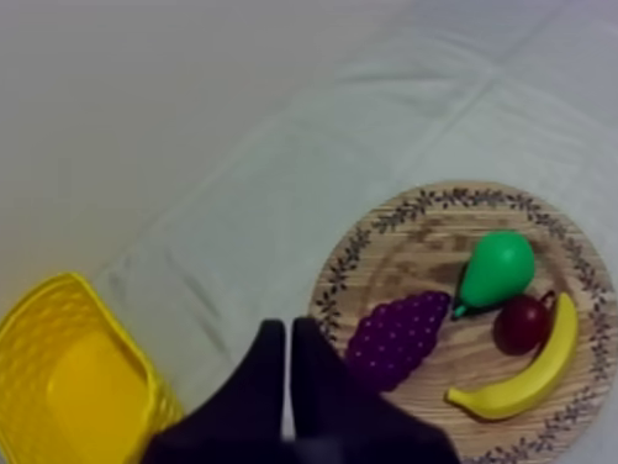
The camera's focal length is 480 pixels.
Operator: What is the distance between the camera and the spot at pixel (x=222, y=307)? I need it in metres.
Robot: 0.533 metres
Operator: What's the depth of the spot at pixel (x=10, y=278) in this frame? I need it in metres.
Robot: 0.501 metres
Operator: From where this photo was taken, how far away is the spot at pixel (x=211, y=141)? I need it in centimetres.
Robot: 61.4 centimetres
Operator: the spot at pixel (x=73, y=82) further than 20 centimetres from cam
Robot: Yes
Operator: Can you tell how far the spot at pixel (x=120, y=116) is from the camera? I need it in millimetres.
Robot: 503 millimetres
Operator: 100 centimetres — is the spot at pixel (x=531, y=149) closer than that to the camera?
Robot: Yes
